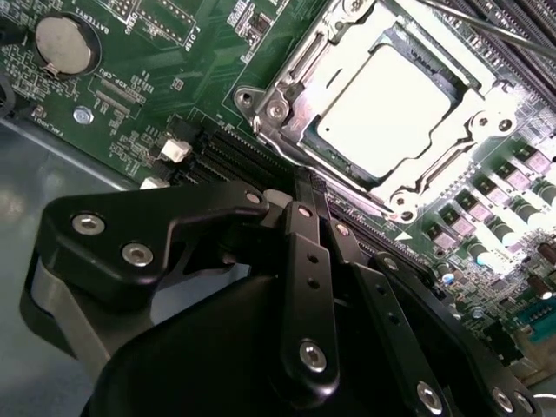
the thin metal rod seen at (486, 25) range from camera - 12.4 centimetres
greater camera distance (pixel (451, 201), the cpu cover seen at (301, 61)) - Pixel (451, 201)
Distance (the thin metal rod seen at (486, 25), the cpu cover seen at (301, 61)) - 6.8 centimetres
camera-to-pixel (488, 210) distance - 16.0 centimetres
